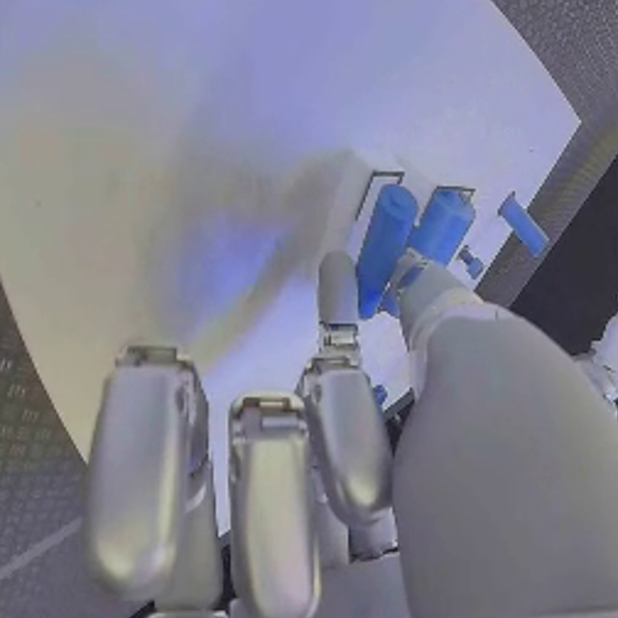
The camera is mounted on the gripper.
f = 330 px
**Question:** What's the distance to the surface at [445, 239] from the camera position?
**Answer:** The camera is 0.146 meters from the surface at [445, 239].

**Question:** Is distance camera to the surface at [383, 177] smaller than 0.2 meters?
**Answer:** yep

